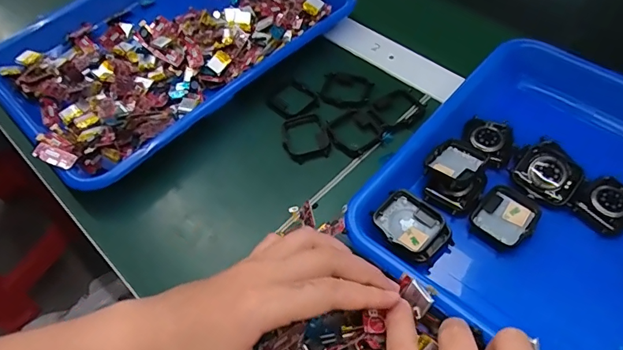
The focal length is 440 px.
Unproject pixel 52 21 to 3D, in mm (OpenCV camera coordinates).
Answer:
(-279, -166, 481)

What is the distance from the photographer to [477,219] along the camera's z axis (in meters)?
0.307

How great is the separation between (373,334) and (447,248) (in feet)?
0.305

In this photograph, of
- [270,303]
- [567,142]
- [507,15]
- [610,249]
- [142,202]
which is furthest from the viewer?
[507,15]

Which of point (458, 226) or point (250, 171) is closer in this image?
point (458, 226)

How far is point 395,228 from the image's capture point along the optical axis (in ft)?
0.992

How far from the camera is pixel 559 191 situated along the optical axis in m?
0.308

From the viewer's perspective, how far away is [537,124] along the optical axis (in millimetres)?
355

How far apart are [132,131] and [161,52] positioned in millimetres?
100

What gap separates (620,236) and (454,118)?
0.450 ft

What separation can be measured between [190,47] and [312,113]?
0.142 m

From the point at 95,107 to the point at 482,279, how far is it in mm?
356

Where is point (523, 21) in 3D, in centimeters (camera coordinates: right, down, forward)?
(72.0, -52.0, 149.6)

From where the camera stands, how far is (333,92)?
16.31 inches

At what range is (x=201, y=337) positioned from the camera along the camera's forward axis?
0.222m

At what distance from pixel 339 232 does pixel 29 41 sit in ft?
1.340

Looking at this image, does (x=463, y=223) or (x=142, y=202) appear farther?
(x=142, y=202)

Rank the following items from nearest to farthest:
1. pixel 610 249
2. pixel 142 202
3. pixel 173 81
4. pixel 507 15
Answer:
pixel 610 249 < pixel 142 202 < pixel 173 81 < pixel 507 15

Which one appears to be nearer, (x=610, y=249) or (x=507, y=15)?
(x=610, y=249)

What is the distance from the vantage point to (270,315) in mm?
219

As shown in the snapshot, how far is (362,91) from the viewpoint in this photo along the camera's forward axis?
40.9 cm

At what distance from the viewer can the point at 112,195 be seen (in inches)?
14.95

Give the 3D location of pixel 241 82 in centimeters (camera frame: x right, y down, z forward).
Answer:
(-6.3, -8.2, 39.5)
